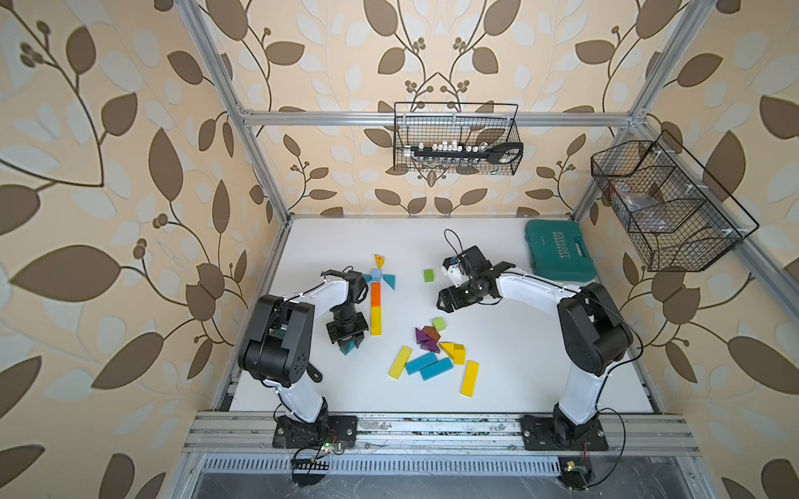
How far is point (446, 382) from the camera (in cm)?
83.8
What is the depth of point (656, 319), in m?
0.87
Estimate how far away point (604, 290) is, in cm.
52.5
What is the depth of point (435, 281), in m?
1.05
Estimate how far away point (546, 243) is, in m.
1.08
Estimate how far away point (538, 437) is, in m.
0.74
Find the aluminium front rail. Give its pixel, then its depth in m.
(648, 436), 0.760 m
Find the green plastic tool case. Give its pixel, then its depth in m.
(559, 250), 1.056 m
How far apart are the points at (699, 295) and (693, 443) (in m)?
0.36
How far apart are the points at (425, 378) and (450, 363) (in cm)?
8.3
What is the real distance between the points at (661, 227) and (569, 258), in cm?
30.7
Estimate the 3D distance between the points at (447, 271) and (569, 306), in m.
0.41
